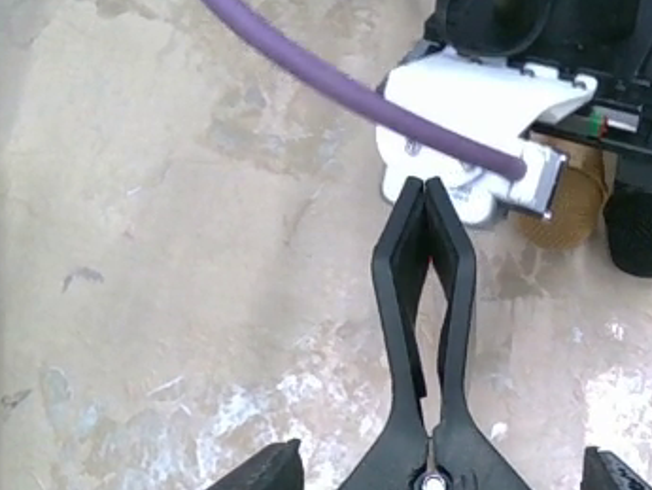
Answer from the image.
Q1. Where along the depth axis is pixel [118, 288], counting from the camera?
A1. 17.7 inches

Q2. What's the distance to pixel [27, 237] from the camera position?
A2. 18.3 inches

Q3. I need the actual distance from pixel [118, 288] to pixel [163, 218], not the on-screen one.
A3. 1.8 inches

